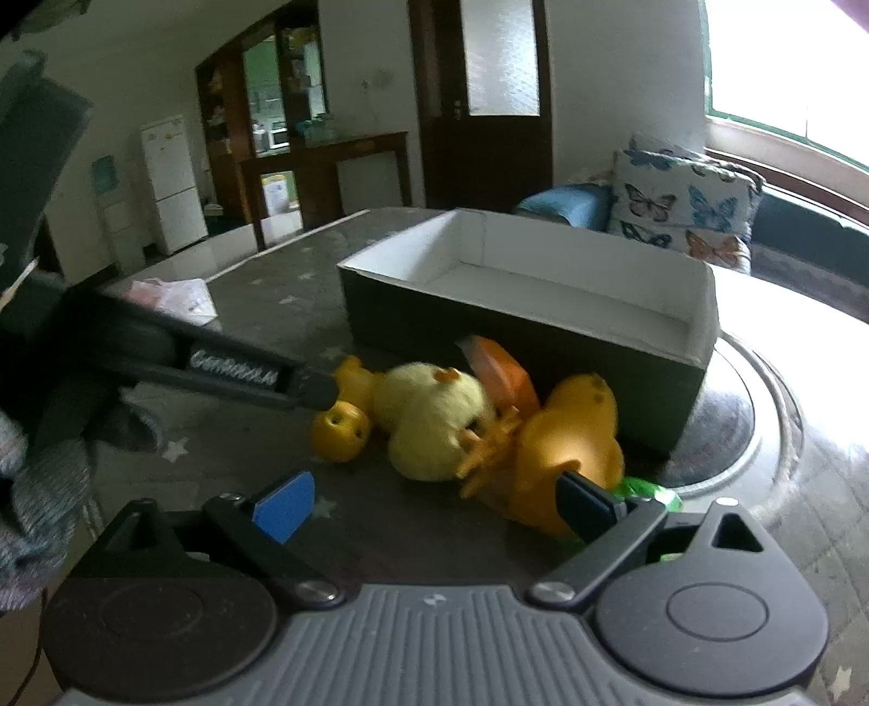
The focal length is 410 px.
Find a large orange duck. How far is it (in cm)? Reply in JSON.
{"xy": [567, 439], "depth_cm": 16.6}
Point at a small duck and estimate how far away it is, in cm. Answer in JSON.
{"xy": [345, 418], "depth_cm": 21.7}
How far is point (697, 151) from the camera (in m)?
1.341
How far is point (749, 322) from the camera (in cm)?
33.6
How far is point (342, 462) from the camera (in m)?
0.235
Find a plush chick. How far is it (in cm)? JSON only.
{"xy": [434, 418], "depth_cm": 18.6}
